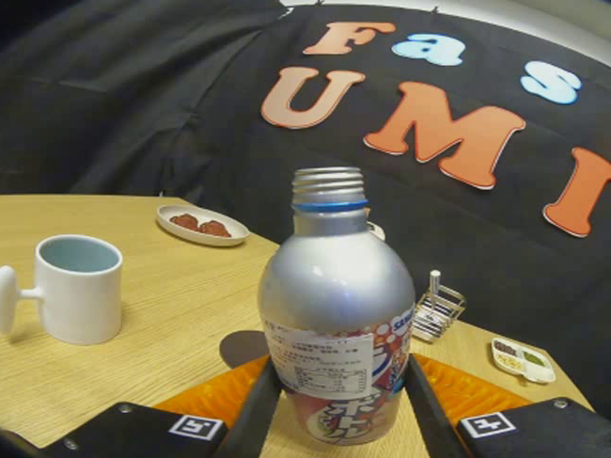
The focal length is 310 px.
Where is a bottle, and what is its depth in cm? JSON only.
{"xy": [336, 286], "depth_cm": 10.2}
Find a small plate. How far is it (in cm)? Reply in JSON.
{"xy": [194, 211], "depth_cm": 68.8}
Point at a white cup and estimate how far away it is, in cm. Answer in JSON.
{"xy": [76, 276], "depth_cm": 16.8}
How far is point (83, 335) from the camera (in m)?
0.190
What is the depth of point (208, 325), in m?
0.343
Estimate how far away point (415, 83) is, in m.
0.750
